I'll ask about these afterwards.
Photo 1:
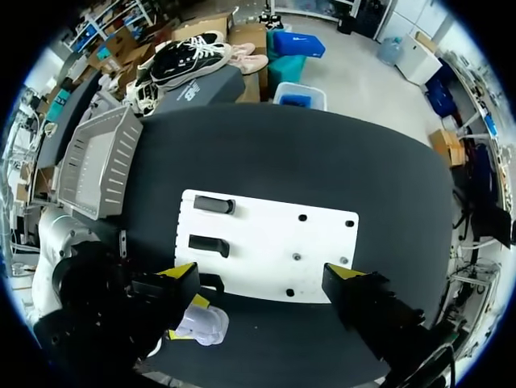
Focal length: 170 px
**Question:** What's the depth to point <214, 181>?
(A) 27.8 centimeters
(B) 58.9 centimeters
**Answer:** A

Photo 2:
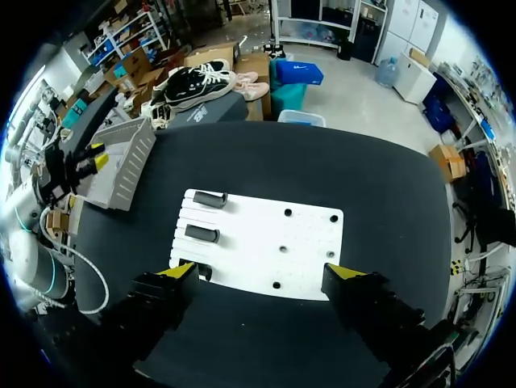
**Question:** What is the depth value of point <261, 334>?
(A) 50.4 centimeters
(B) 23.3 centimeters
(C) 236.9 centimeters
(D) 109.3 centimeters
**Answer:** B

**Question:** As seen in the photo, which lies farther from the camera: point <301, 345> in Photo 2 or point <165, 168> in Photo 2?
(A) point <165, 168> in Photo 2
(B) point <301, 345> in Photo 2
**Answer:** A

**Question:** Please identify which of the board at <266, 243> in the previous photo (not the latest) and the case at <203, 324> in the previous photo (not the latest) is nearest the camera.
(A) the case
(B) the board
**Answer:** A

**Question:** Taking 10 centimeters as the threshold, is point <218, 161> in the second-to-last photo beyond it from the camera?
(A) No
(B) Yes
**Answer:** B

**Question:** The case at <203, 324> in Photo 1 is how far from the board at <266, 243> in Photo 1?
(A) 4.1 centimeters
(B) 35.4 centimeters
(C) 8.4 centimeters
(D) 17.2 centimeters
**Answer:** D

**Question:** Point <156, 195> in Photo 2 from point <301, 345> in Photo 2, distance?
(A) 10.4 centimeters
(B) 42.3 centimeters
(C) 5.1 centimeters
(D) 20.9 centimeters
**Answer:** B

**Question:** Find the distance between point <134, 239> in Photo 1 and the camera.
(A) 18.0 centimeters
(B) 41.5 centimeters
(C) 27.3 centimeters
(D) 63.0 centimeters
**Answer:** C

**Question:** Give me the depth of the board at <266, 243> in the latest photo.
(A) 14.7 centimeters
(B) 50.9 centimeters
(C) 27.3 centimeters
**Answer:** C

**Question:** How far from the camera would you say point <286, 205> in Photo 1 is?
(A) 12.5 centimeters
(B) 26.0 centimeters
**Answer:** B

